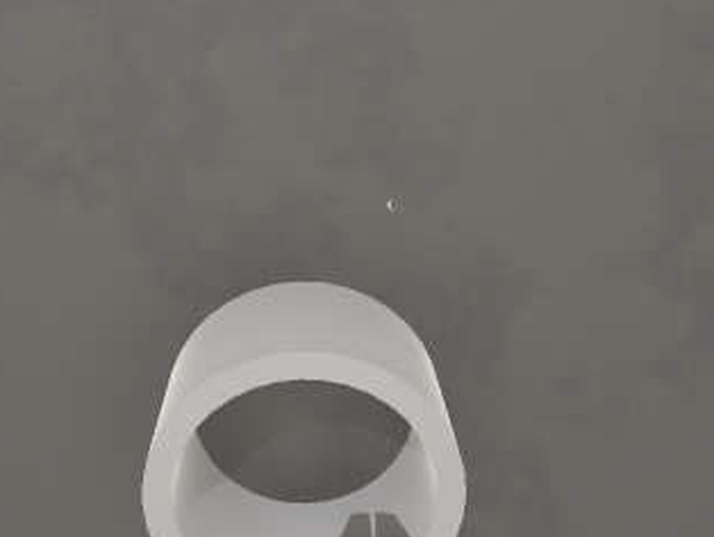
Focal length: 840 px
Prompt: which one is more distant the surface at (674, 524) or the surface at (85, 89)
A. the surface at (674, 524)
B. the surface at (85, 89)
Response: A

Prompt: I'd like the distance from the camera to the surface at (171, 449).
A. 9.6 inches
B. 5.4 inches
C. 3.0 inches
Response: A

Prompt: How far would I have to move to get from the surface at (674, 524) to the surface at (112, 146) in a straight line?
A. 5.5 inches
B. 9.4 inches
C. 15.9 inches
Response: B

